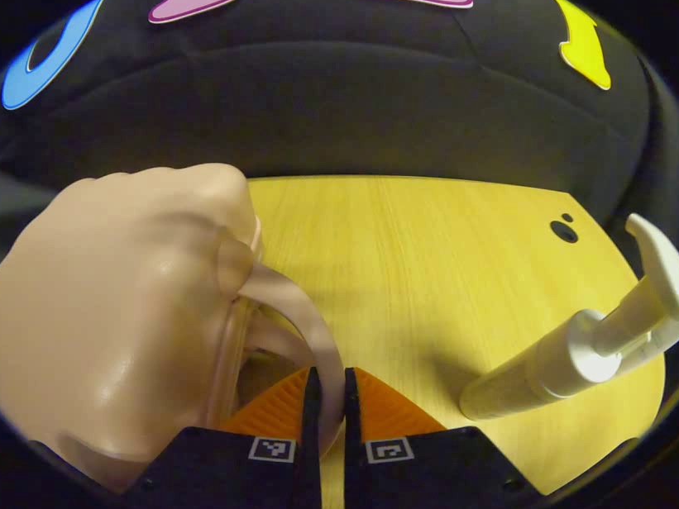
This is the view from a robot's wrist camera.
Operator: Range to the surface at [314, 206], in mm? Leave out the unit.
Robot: 347
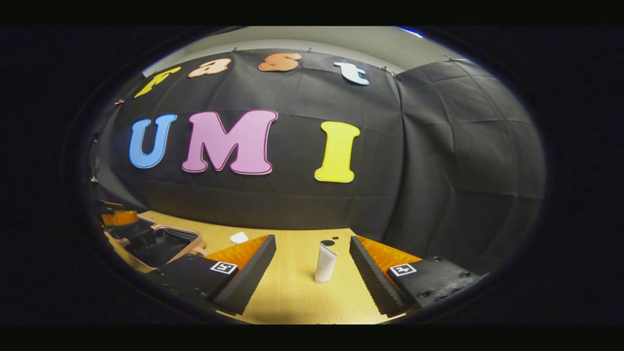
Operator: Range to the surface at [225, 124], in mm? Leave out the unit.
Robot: 433
